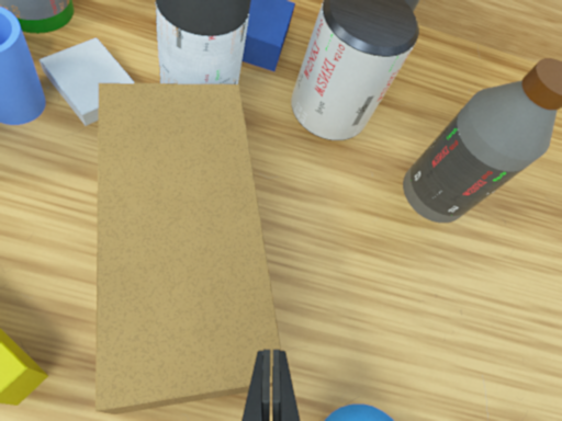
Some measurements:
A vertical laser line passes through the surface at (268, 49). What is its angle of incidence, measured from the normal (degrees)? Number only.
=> 89
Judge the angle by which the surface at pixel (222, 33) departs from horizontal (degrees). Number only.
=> 89
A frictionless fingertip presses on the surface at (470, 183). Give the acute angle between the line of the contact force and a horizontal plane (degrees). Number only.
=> 0
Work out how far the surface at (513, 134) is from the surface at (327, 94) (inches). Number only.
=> 5
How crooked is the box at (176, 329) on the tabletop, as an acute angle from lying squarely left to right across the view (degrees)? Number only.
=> 80
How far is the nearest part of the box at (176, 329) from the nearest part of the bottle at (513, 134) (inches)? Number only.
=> 6
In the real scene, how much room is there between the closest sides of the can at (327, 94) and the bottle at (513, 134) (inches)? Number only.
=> 2
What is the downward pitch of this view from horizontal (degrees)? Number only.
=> 61
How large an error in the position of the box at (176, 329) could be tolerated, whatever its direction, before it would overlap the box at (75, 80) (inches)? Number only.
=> 1
